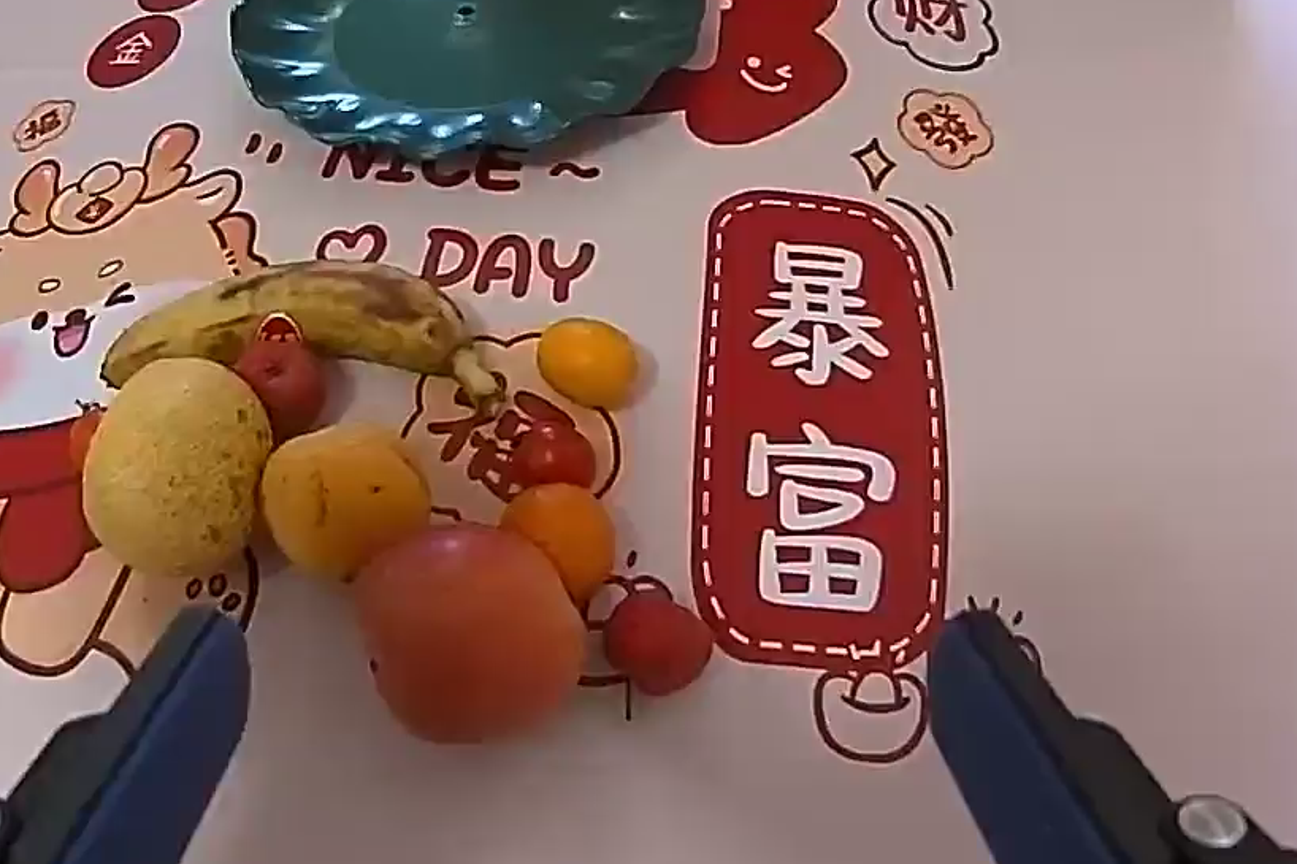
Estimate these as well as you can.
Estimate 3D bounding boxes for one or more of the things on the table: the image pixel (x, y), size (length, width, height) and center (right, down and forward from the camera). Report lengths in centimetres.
yellow pear: [173, 466], [6.2, 5.4, 6.6], [-14.6, 2.3, 29.3] cm
small orange fruit: [589, 362], [3.6, 2.3, 2.7], [-2.2, -2.0, 34.8] cm

